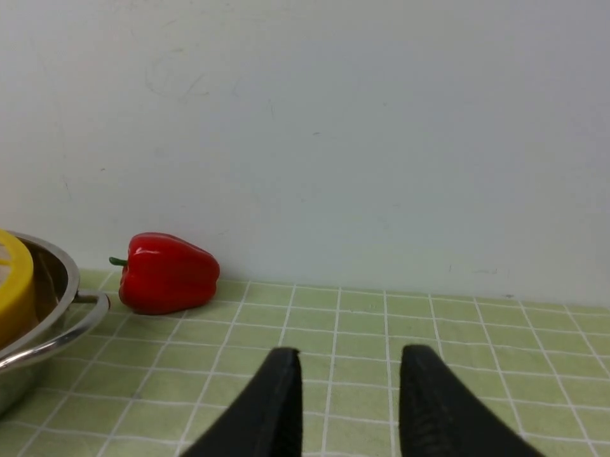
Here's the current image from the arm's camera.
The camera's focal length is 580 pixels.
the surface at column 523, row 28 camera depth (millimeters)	509
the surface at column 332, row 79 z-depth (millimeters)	546
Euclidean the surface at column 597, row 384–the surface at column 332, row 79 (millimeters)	359
